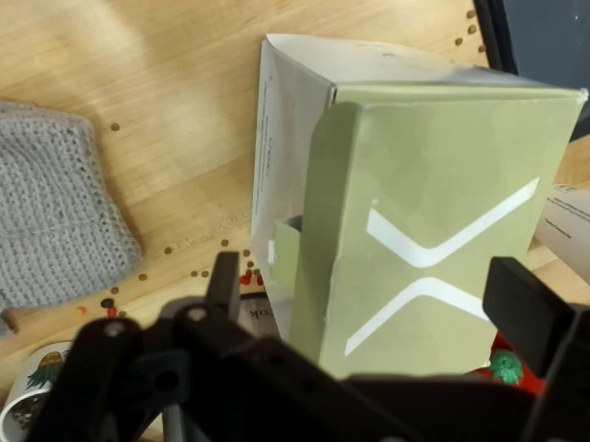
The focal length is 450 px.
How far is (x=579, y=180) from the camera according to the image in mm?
426

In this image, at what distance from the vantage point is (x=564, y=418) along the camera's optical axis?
0.247 feet

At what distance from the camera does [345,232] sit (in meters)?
0.168

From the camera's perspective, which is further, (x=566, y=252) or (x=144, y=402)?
(x=566, y=252)

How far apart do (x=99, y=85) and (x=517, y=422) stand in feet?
0.934

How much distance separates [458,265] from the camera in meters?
0.209

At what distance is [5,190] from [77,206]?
0.140ft

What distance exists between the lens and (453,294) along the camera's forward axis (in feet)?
0.717

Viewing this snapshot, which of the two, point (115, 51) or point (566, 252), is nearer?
point (115, 51)

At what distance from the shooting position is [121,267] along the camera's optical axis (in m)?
0.318

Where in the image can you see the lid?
(412, 63)

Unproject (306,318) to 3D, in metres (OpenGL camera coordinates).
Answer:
(0.005, -0.043, -0.199)

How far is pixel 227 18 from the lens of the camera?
0.282 meters

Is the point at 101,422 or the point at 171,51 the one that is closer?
the point at 101,422

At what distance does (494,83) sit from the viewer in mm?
185

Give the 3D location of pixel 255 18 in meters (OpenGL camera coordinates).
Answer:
(-0.025, 0.130, -0.287)

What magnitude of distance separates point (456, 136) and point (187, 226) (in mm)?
228

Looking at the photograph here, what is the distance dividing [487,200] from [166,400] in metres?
0.152
